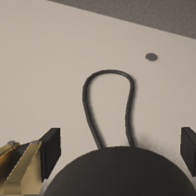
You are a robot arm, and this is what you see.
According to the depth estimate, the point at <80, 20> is 41.2 centimetres from the camera.
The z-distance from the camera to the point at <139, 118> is 26.4 centimetres.
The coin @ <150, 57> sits 32.9 centimetres from the camera.
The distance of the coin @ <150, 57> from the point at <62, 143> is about 18.9 centimetres.
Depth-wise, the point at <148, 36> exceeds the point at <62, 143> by 11.4 centimetres.
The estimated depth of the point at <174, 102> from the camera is 27.3 centimetres.
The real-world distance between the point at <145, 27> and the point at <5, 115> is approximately 28.0 centimetres.
